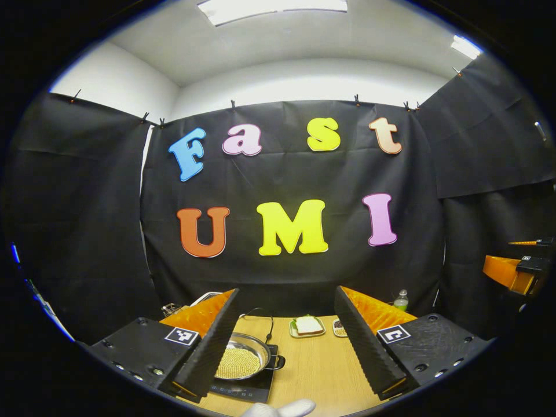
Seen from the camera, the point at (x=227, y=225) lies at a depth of 0.898 meters.
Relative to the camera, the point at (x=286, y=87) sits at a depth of 1.037 meters.
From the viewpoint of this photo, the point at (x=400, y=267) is 0.753 meters away.
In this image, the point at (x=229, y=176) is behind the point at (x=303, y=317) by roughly 0.264 meters.
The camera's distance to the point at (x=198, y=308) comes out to 0.100 meters.
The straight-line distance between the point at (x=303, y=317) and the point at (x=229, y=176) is 0.848 meters.
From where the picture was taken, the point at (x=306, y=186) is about 0.901 meters away.
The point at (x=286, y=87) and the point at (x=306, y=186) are 0.864 meters apart.
